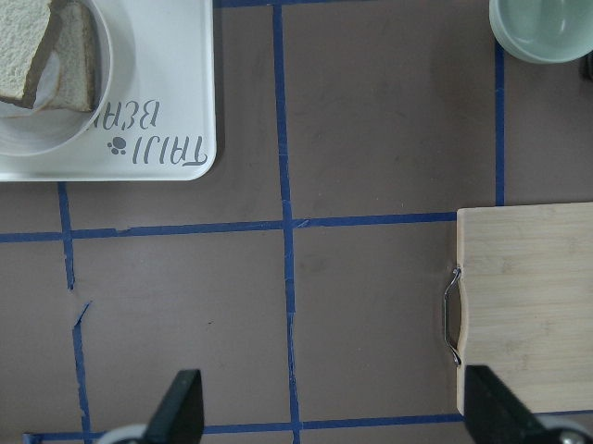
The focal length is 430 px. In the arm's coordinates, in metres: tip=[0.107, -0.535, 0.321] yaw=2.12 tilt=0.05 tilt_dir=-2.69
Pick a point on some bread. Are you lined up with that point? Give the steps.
Bread: pixel (75, 46)
Going straight down, the gripper lands at: (309, 259)
Offset right in the image: about -0.231 m
Offset up in the image: about 0.227 m
Image right, in the arm's axes = (cos(yaw), sin(yaw)) = (cos(2.12), sin(2.12)) = (-0.522, 0.853)
Image up, in the arm's axes = (-sin(yaw), cos(yaw)) = (-0.853, -0.522)
Move = offset right * image right + offset up * image up = -0.231 * (-0.522, 0.853) + 0.227 * (-0.853, -0.522) = (-0.073, -0.316) m
New position = tip + move = (0.107, -0.535) + (-0.073, -0.316) = (0.034, -0.851) m
Length of the move = sqrt((-0.073)^2 + (-0.316)^2) = 0.324 m
Lined up (within 0.02 m)? 0.324 >= 0.02, so no
